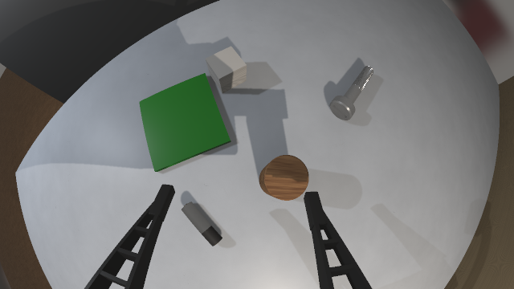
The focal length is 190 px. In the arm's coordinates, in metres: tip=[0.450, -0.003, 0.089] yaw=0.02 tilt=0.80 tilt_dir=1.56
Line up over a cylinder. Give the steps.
Cylinder: at (284, 177)
Where the gripper would land if lowered vertically: (240, 190)
Offset right in the image ≈ 0.035 m
Offset up in the image ≈ 0.013 m
Image right, in the arm's axes = (cos(yaw), sin(yaw)) = (cos(0.02), sin(0.02)) = (1.000, 0.020)
Image up, in the arm's axes = (-sin(yaw), cos(yaw)) = (-0.020, 1.000)
Move = offset right × image right + offset up × image up = 0.035 × (1.000, 0.020) + 0.013 × (-0.020, 1.000) = (0.035, 0.014) m
Goal = tip + move = (0.450, -0.003) + (0.035, 0.014) = (0.485, 0.011) m
Length of the move = √(0.035² + 0.014²) = 0.038 m
Lined up before the move (within 0.02 m)? 0.038 ≥ 0.02, so no
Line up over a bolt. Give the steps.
Bolt: at (345, 105)
Where the gripper would land if lowered vertically: (240, 190)
Offset right in the image ≈ 0.111 m
Offset up in the image ≈ 0.093 m
Image right, in the arm's axes = (cos(yaw), sin(yaw)) = (cos(0.02), sin(0.02)) = (1.000, 0.020)
Image up, in the arm's axes = (-sin(yaw), cos(yaw)) = (-0.020, 1.000)
Move = offset right × image right + offset up × image up = 0.111 × (1.000, 0.020) + 0.093 × (-0.020, 1.000) = (0.109, 0.095) m
Goal = tip + move = (0.450, -0.003) + (0.109, 0.095) = (0.559, 0.092) m
Length of the move = √(0.109² + 0.095²) = 0.145 m
Lined up before the move (within 0.02 m)? 0.145 ≥ 0.02, so no
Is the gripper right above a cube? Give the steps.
Cube: at (226, 69)
Where the gripper would land if lowered vertically: (240, 190)
Offset right in the image ≈ -0.021 m
Offset up in the image ≈ 0.122 m
Image right, in the arm's axes = (cos(yaw), sin(yaw)) = (cos(0.02), sin(0.02)) = (1.000, 0.020)
Image up, in the arm's axes = (-sin(yaw), cos(yaw)) = (-0.020, 1.000)
Move = offset right × image right + offset up × image up = -0.021 × (1.000, 0.020) + 0.122 × (-0.020, 1.000) = (-0.023, 0.122) m
Goal = tip + move = (0.450, -0.003) + (-0.023, 0.122) = (0.427, 0.119) m
Length of the move = √((-0.023)² + 0.122²) = 0.124 m
Lined up (within 0.02 m)? 0.124 ≥ 0.02, so no
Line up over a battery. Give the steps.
Battery: at (201, 224)
Where the gripper would land if lowered vertically: (240, 190)
Offset right in the image ≈ -0.037 m
Offset up in the image ≈ -0.036 m
Image right, in the arm's axes = (cos(yaw), sin(yaw)) = (cos(0.02), sin(0.02)) = (1.000, 0.020)
Image up, in the arm's axes = (-sin(yaw), cos(yaw)) = (-0.020, 1.000)
Move = offset right × image right + offset up × image up = -0.037 × (1.000, 0.020) + (-0.036) × (-0.020, 1.000) = (-0.036, -0.037) m
Goal = tip + move = (0.450, -0.003) + (-0.036, -0.037) = (0.414, -0.040) m
Length of the move = √((-0.036)² + (-0.037)²) = 0.052 m
Lined up before the move (within 0.02 m)? 0.052 ≥ 0.02, so no
